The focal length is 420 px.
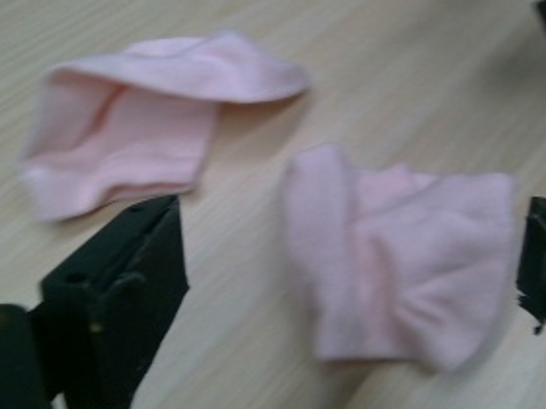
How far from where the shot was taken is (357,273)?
0.148 m

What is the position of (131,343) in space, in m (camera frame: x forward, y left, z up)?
(0.076, 0.024, -0.024)

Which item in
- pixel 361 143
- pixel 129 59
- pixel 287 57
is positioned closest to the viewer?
pixel 129 59

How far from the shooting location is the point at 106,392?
2.73 inches

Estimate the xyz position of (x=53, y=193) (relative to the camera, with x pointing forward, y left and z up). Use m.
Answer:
(0.180, 0.088, 0.004)

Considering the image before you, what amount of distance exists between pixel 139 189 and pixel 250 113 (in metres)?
0.064

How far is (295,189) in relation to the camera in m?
0.162

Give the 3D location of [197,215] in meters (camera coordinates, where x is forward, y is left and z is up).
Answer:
(0.185, 0.031, -0.004)

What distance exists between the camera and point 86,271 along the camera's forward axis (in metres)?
0.070

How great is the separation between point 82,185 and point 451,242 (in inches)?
5.86

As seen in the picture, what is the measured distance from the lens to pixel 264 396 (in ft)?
0.487

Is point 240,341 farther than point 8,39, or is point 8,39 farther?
point 8,39

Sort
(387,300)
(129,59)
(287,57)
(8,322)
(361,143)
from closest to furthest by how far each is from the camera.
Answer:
(8,322) → (387,300) → (129,59) → (361,143) → (287,57)

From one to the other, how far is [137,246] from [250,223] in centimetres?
10.3

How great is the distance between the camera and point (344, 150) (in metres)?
0.198

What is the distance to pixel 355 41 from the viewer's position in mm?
234

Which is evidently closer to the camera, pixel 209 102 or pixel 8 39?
pixel 209 102

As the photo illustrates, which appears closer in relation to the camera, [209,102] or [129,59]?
[129,59]

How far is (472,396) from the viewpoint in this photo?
14.3 cm

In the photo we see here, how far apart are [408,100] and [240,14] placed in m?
0.113

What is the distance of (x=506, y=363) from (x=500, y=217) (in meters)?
0.056

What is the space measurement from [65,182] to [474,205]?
0.161m

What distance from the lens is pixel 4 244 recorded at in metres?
0.184
